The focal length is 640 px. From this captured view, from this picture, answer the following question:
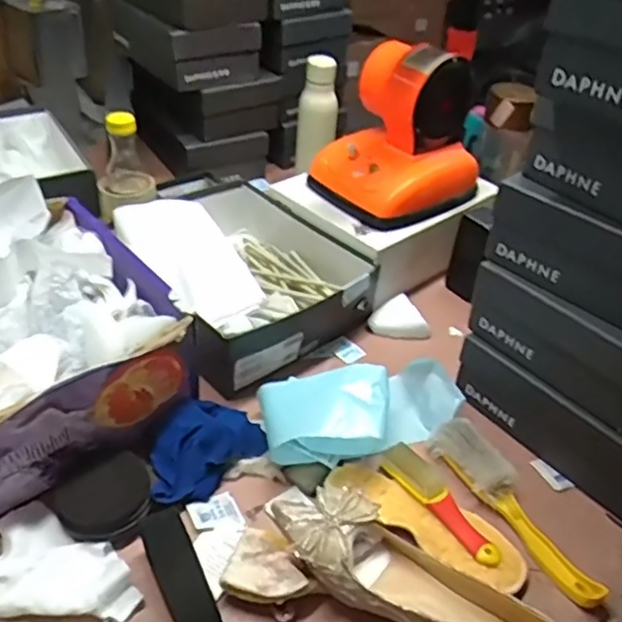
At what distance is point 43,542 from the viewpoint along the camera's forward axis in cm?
59.8

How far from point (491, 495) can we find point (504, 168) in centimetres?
54.1

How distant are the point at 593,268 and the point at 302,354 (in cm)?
36.3

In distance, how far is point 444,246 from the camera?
93.0 centimetres

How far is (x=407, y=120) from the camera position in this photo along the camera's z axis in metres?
0.889

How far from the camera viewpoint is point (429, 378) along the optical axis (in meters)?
0.765

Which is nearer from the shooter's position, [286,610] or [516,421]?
[286,610]

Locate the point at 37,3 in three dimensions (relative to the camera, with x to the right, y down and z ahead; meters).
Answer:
(-1.038, -1.168, 2.424)

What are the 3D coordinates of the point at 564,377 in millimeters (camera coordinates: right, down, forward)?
(263, 69, 663)

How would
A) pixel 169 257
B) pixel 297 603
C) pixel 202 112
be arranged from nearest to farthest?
pixel 297 603 → pixel 169 257 → pixel 202 112

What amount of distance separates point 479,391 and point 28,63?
235.0cm

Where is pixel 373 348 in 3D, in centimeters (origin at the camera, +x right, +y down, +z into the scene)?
(8.7, 5.2, 88.6)

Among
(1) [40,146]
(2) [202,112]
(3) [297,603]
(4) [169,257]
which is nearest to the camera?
(3) [297,603]

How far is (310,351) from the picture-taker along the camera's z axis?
82.7cm

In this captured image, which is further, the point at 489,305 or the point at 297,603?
the point at 489,305

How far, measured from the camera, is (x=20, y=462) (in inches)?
23.55

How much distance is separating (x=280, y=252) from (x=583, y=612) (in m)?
0.609

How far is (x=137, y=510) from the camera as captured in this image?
60.5 centimetres

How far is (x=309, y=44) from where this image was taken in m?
1.101

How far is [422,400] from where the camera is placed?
76.5 cm

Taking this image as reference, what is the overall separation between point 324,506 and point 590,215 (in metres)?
0.372

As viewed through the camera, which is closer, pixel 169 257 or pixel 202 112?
pixel 169 257

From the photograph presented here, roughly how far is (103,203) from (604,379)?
74.1 cm
